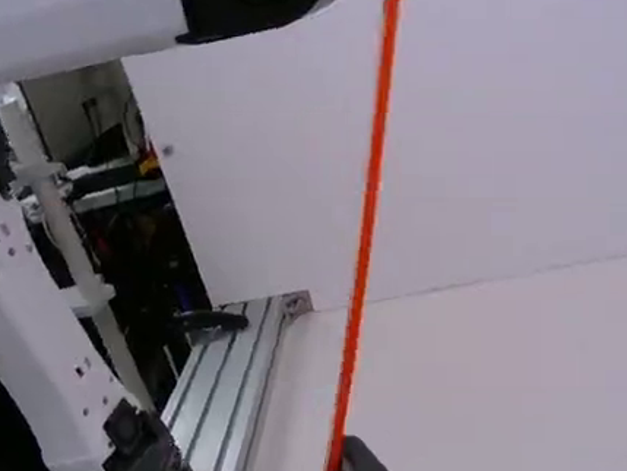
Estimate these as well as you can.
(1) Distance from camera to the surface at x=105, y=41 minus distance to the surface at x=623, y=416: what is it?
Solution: -31.7 cm
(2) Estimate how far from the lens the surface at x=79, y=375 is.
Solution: 36.8 cm
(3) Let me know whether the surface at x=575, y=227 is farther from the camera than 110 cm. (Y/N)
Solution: N
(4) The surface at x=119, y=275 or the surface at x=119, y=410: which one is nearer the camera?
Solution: The surface at x=119, y=410
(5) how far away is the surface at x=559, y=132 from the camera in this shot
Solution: 75.7 cm
